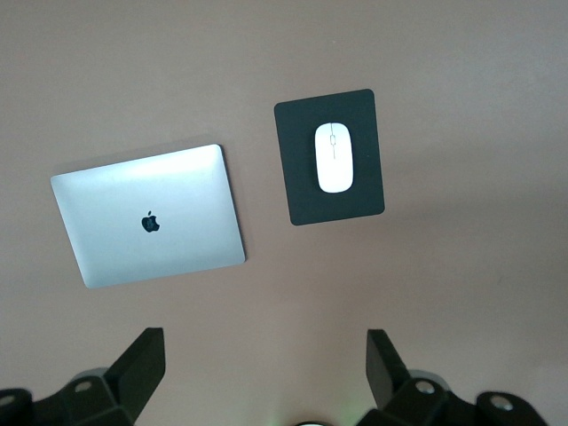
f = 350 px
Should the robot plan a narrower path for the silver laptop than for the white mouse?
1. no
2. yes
1.
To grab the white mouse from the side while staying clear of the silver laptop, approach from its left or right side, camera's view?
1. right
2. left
1.
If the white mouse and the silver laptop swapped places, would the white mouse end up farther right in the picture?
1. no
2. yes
1.
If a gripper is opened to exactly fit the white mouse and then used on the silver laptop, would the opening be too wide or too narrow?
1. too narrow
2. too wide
1.
